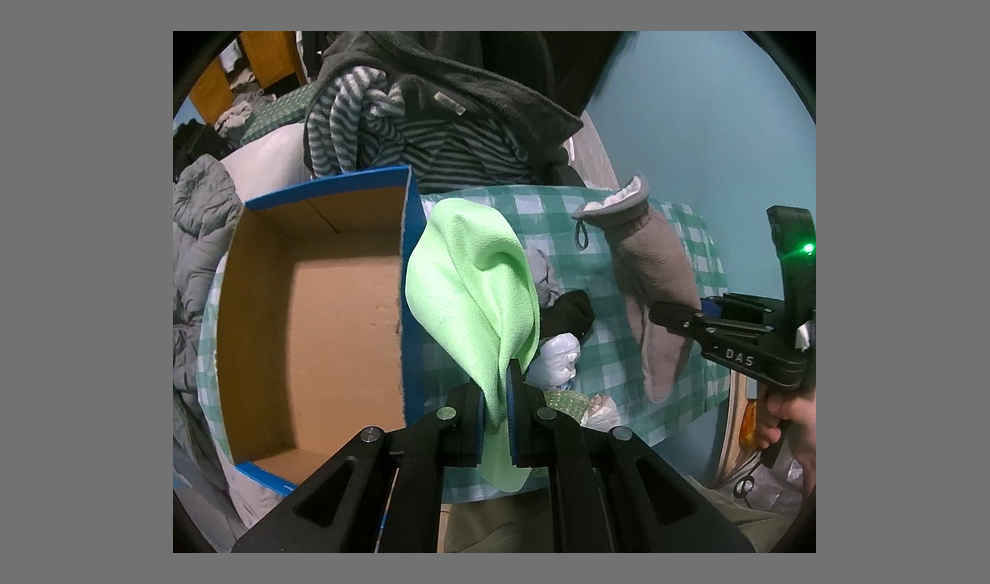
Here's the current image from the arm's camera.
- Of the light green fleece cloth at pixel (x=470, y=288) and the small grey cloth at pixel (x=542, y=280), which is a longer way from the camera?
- the small grey cloth
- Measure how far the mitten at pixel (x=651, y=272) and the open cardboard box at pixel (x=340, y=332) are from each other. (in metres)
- 0.320 m
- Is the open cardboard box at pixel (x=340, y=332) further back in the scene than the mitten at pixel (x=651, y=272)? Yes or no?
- yes
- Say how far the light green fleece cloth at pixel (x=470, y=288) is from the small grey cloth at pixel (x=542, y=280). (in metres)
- 0.140 m
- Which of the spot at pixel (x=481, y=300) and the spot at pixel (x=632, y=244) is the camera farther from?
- the spot at pixel (x=632, y=244)
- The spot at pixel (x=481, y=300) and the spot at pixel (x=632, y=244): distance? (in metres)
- 0.122 m
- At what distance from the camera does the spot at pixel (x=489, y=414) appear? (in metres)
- 0.099 m
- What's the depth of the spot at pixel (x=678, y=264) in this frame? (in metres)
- 0.144 m
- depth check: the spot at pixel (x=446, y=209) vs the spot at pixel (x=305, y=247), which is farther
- the spot at pixel (x=305, y=247)
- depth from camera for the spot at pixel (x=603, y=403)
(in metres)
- 0.227 m
